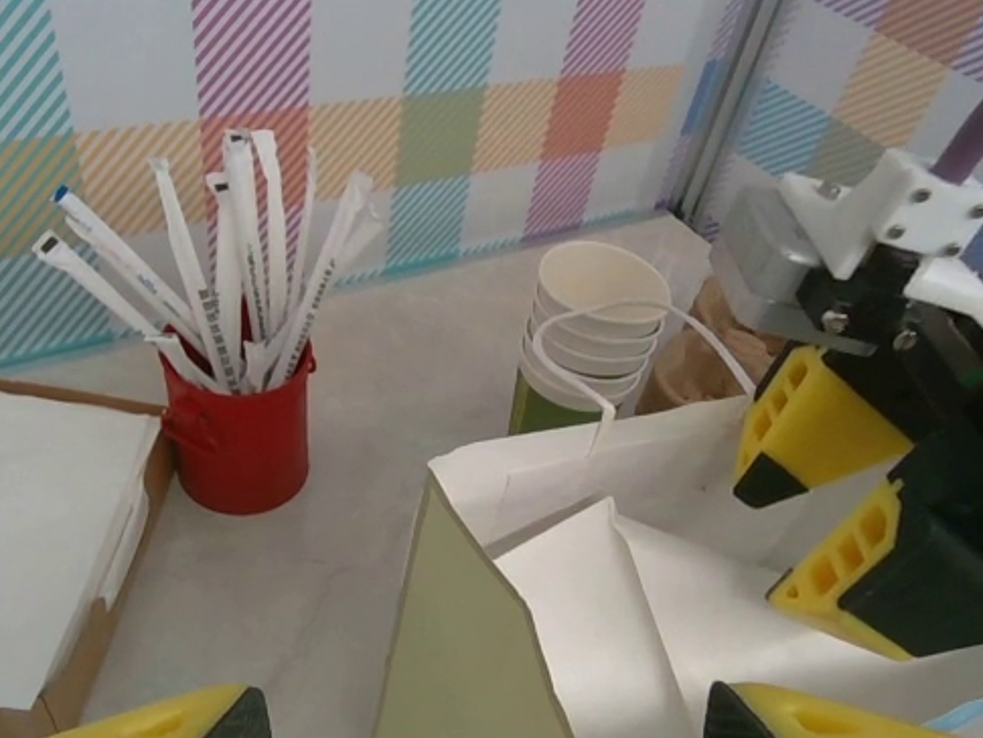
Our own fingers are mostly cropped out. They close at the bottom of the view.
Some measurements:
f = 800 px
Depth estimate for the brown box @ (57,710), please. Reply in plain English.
It's 400 mm away.
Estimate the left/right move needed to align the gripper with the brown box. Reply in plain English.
Close to 215 mm left.
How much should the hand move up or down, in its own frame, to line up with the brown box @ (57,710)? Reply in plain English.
It's 233 mm down.
